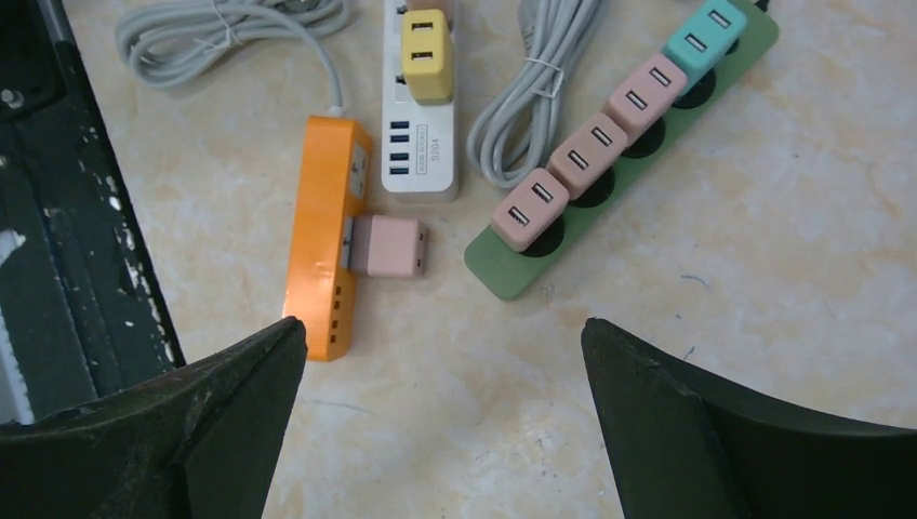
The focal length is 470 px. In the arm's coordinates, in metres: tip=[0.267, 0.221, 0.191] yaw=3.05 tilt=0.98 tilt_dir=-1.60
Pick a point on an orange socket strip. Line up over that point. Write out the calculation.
Orange socket strip: pixel (339, 141)
Where the gripper would land: (470, 318)
Gap right in the image ≈ -0.082 m
Gap up in the image ≈ 0.112 m
Image right, in the arm's axes = (cos(yaw), sin(yaw)) = (cos(3.05), sin(3.05)) = (-0.996, 0.091)
Image up, in the arm's axes = (-sin(yaw), cos(yaw)) = (-0.091, -0.996)
Move = gap right · image right + gap up · image up = -0.082 · (-0.996, 0.091) + 0.112 · (-0.091, -0.996) = (0.071, -0.119) m
Target = tip + move = (0.267, 0.221) + (0.071, -0.119) = (0.338, 0.102) m
Length of the move = √(0.071² + (-0.119)²) = 0.139 m
Lined up before the move (within 0.02 m)? 0.139 ≥ 0.02, so no
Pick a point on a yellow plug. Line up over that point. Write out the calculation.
Yellow plug: pixel (428, 65)
Where the gripper would land: (470, 318)
Gap right in the image ≈ -0.021 m
Gap up in the image ≈ 0.145 m
Image right, in the arm's axes = (cos(yaw), sin(yaw)) = (cos(3.05), sin(3.05)) = (-0.996, 0.091)
Image up, in the arm's axes = (-sin(yaw), cos(yaw)) = (-0.091, -0.996)
Move = gap right · image right + gap up · image up = -0.021 · (-0.996, 0.091) + 0.145 · (-0.091, -0.996) = (0.008, -0.146) m
Target = tip + move = (0.267, 0.221) + (0.008, -0.146) = (0.275, 0.075) m
Length of the move = √(0.008² + (-0.146)²) = 0.146 m
Lined up before the move (within 0.02 m)? 0.146 ≥ 0.02, so no
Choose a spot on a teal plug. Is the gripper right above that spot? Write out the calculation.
Teal plug: pixel (699, 43)
Where the gripper would land: (470, 318)
Gap right in the image ≈ 0.127 m
Gap up in the image ≈ 0.150 m
Image right, in the arm's axes = (cos(yaw), sin(yaw)) = (cos(3.05), sin(3.05)) = (-0.996, 0.091)
Image up, in the arm's axes = (-sin(yaw), cos(yaw)) = (-0.091, -0.996)
Move = gap right · image right + gap up · image up = 0.127 · (-0.996, 0.091) + 0.150 · (-0.091, -0.996) = (-0.140, -0.138) m
Target = tip + move = (0.267, 0.221) + (-0.140, -0.138) = (0.127, 0.083) m
Length of the move = √((-0.140)² + (-0.138)²) = 0.197 m
Lined up (within 0.02 m)? 0.197 ≥ 0.02, so no
